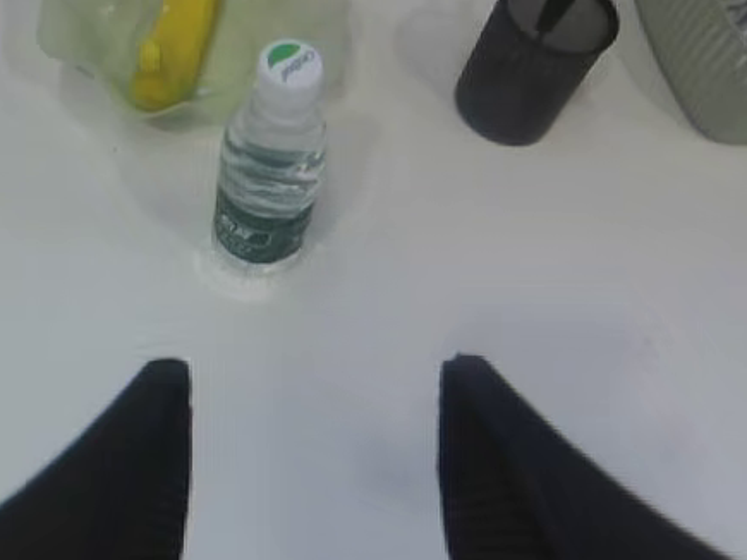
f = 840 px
Figure out whether the bottle at 275,138 lies left or right of the hand. Tell me briefly.
It's left for the bottle at 275,138.
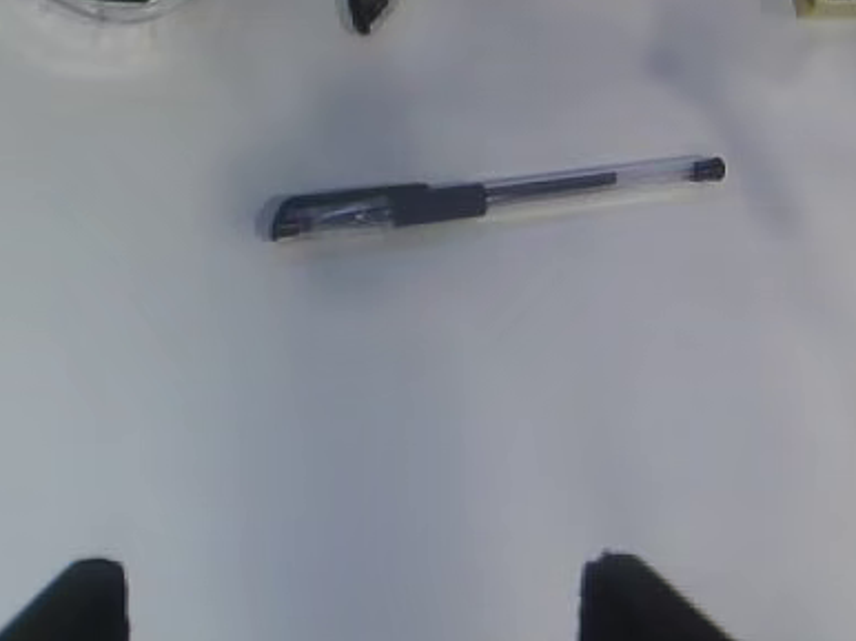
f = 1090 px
Figure out whether the pen at 395,205 lies left or right of the hand. Tell me briefly.
It's right for the pen at 395,205.
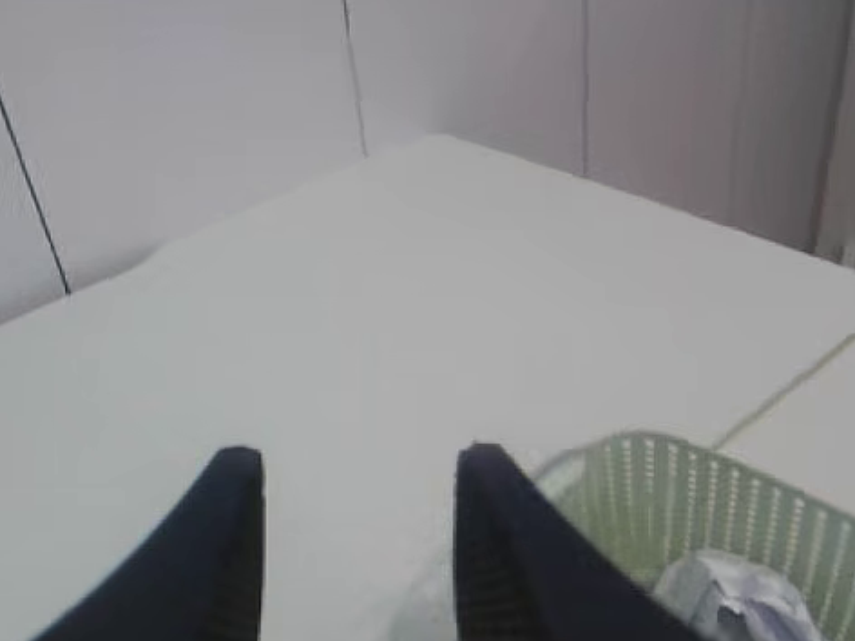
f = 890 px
Figure out whether the basket at 653,498 lies left or right of the hand. Tell me briefly.
It's right for the basket at 653,498.
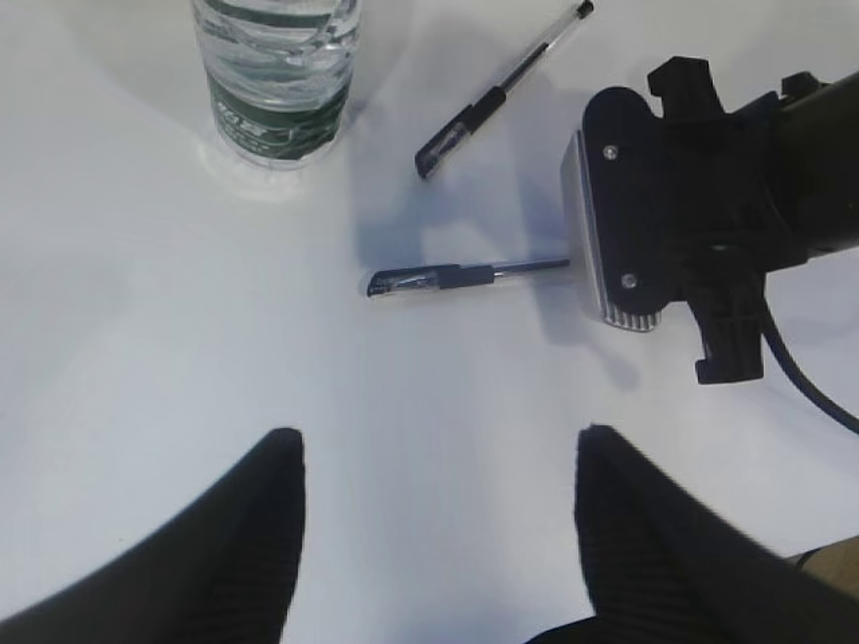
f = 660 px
Figure out whether the pen at 475,114 lies left or right of the hand. Tell me briefly.
It's right for the pen at 475,114.
